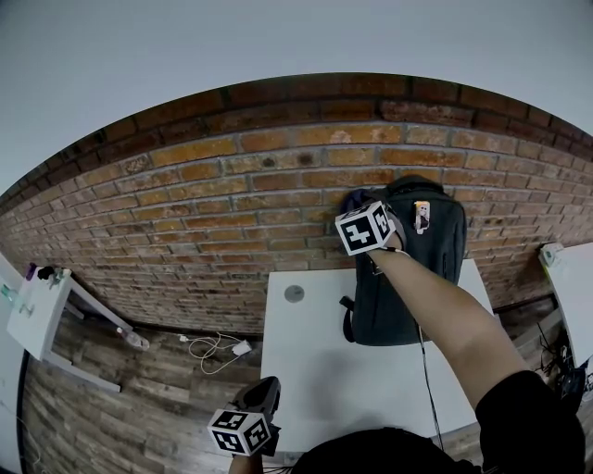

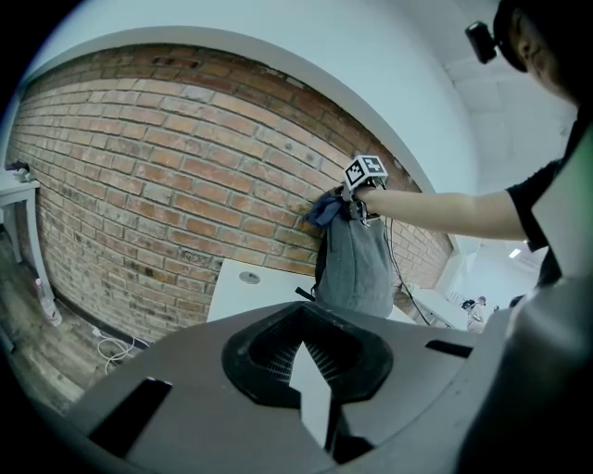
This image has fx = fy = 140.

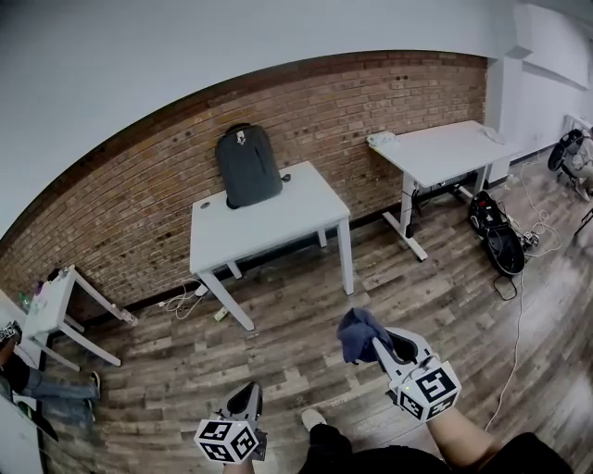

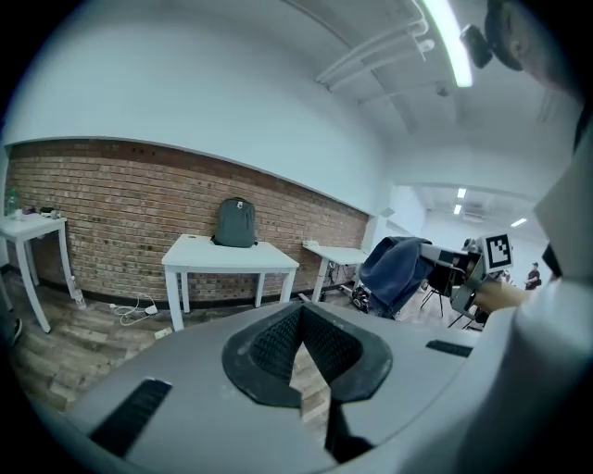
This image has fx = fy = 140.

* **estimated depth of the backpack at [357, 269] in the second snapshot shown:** 0.348 meters
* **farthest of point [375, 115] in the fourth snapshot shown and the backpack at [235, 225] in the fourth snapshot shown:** point [375, 115] in the fourth snapshot shown
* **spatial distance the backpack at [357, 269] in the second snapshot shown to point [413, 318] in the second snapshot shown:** 2.365 meters
